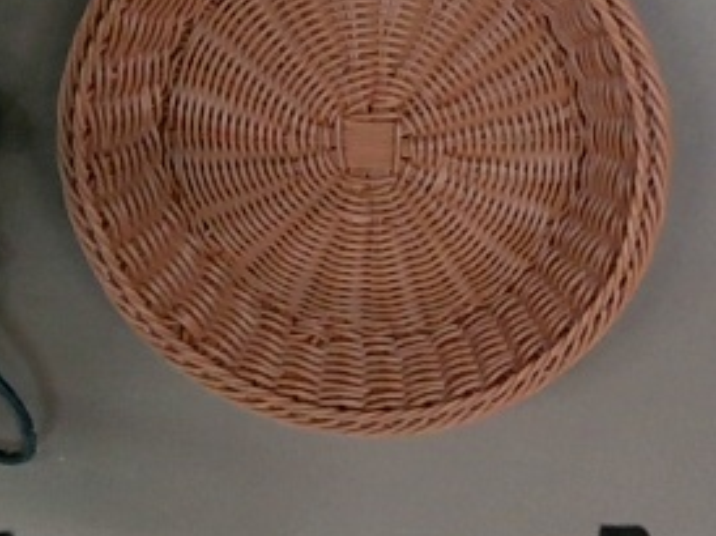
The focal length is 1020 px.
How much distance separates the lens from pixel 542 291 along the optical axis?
0.53m

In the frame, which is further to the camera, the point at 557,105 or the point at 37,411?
the point at 37,411

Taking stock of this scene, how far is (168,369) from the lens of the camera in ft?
1.98

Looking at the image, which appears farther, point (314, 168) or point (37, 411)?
point (37, 411)

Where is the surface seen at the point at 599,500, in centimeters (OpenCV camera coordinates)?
(14.3, 13.5, 60.5)

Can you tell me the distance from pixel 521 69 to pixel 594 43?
1.73 inches

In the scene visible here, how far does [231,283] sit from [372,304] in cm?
7.6

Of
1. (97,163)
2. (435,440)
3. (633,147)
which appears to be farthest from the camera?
(435,440)

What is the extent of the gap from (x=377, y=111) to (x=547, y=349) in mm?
148

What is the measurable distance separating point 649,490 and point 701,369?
0.08 metres

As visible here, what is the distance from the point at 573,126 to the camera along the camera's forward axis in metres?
0.51

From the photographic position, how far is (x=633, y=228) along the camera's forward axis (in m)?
0.48

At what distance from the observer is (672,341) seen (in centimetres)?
56.2

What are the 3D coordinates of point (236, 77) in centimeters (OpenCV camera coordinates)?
(-6.2, -9.8, 51.9)

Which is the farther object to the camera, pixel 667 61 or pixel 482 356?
pixel 482 356

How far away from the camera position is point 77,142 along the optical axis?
0.50 m

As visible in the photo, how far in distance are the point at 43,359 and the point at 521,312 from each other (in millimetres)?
277

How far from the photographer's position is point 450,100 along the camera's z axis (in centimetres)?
50.7

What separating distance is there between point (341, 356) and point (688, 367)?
0.639ft

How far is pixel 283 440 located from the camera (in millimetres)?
613

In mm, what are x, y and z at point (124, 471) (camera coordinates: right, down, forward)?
(-136, 118, 634)

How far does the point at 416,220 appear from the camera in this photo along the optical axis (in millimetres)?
535

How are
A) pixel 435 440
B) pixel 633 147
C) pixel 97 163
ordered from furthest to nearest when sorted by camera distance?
pixel 435 440 → pixel 97 163 → pixel 633 147
